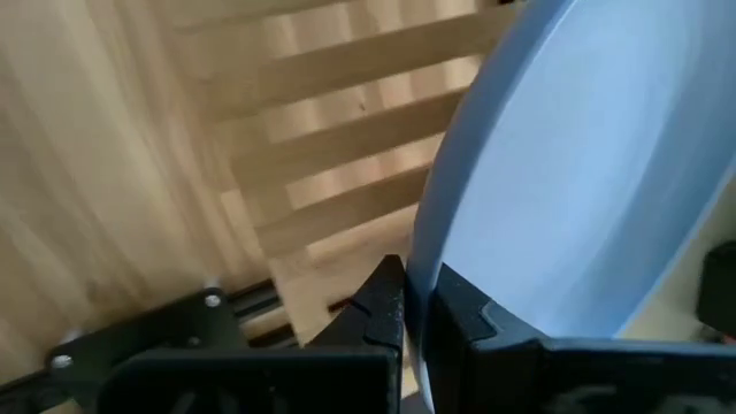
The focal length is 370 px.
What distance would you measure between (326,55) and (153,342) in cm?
25.7

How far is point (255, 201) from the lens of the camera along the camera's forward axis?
137 millimetres

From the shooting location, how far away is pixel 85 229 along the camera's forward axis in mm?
264

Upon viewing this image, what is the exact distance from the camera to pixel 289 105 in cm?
12.7

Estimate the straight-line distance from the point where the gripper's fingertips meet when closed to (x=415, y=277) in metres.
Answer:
0.023

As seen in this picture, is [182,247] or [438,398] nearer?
[438,398]

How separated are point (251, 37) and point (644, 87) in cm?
24.1

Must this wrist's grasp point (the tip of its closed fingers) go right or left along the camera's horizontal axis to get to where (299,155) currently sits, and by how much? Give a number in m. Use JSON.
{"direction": "left", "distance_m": 0.038}

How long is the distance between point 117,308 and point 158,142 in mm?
139

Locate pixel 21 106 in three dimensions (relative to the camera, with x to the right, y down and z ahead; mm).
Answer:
(-219, -63, 228)

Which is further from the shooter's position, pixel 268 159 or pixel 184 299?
pixel 184 299

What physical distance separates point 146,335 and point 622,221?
1.065ft

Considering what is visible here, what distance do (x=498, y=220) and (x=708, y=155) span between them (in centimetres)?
12.5

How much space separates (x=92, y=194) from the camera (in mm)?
259

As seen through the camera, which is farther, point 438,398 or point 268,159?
point 268,159

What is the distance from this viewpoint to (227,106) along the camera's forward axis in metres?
0.120

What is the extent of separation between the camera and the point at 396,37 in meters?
0.129

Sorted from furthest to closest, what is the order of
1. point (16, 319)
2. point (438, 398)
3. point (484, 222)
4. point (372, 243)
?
point (16, 319), point (372, 243), point (484, 222), point (438, 398)

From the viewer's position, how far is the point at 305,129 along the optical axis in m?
0.132

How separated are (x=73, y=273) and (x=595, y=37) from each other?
0.343 m

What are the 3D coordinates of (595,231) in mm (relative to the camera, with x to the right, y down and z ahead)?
(95, 10, 161)

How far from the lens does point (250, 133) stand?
12.6 cm

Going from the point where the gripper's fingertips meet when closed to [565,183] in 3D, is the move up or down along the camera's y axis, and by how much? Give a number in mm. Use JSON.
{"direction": "up", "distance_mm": 27}

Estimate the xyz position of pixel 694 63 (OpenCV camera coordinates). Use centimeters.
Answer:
(11.9, -5.4, 13.7)

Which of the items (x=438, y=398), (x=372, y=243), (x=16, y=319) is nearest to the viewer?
(x=438, y=398)

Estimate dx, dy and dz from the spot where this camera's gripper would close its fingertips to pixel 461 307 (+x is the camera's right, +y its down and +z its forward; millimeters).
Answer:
(6, 1, -37)

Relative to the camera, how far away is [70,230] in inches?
10.27
